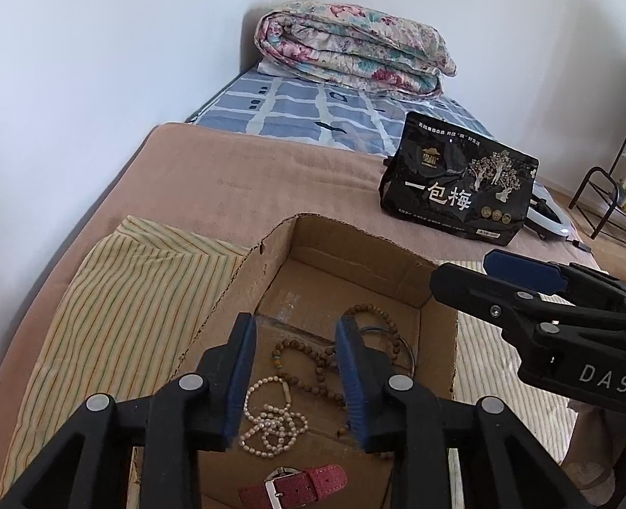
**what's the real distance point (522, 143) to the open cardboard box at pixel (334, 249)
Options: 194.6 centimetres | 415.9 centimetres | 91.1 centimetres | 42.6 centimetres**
194.6 centimetres

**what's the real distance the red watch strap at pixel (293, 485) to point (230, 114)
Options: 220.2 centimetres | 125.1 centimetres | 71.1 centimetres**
71.1 centimetres

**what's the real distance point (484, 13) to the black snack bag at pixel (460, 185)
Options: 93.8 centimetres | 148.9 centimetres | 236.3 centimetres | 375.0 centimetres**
148.9 centimetres

